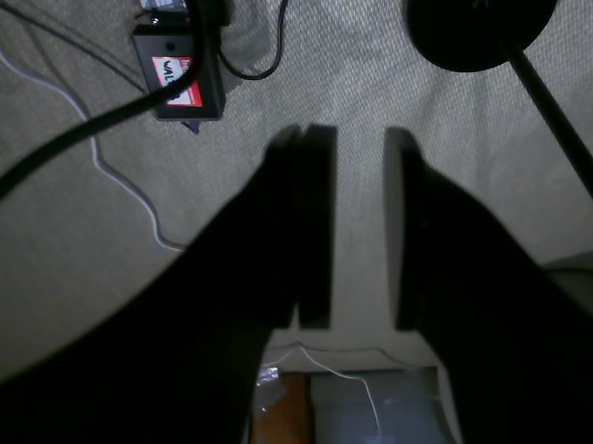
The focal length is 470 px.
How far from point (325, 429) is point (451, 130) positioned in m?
1.132

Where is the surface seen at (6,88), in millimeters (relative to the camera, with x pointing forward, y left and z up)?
(703, 405, 190)

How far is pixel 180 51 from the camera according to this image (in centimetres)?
62.9

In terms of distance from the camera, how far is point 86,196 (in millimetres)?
844

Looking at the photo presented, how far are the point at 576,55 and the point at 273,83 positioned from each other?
1.439 feet

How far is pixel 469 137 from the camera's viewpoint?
0.736 meters

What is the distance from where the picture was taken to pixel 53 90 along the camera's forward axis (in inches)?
27.68

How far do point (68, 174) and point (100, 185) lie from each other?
0.163 ft

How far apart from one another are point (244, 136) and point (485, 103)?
0.383m

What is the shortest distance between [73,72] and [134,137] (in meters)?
0.123

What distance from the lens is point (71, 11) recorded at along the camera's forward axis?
620mm

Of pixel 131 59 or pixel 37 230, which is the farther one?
pixel 37 230

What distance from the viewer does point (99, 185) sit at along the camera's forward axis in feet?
2.715

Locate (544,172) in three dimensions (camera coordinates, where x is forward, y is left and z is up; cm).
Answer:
(78.5, -44.3, 8.8)

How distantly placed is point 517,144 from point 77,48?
67.8 cm

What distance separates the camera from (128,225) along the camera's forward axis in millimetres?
898

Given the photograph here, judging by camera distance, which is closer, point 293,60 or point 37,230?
point 293,60

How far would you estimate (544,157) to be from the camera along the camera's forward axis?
76.2 cm

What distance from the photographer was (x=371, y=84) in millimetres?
677

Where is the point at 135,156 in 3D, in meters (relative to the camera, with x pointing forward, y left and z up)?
(0.788, 0.256, 0.107)
